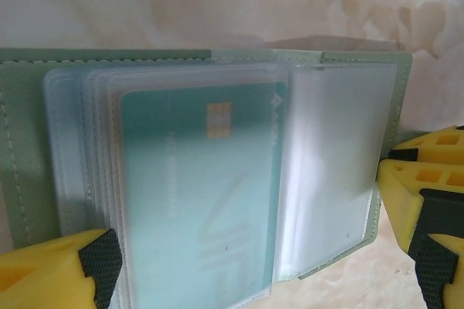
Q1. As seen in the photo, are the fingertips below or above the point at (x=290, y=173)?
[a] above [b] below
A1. [b]

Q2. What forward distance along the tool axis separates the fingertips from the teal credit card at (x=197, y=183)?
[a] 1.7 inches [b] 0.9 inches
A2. [b]

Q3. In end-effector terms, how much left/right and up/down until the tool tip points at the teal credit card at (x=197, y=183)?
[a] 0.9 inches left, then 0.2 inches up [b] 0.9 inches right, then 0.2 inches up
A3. [a]

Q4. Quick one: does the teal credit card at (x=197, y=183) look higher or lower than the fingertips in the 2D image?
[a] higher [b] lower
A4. [a]

